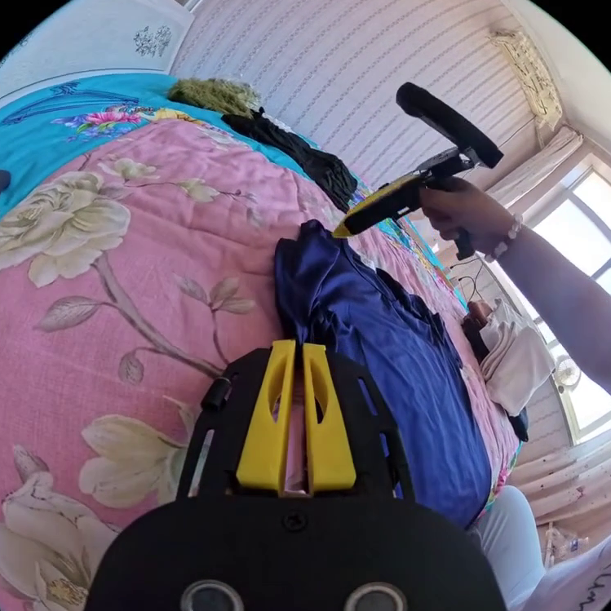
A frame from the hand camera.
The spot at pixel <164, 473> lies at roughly 88 millimetres from the camera.
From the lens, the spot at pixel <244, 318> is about 200 millimetres away.
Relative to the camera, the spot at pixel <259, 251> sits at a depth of 283 millimetres.
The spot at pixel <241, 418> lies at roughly 72 millimetres from the camera.
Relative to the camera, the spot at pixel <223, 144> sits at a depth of 466 millimetres.
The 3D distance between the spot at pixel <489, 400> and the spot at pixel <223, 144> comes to 1142 millimetres.
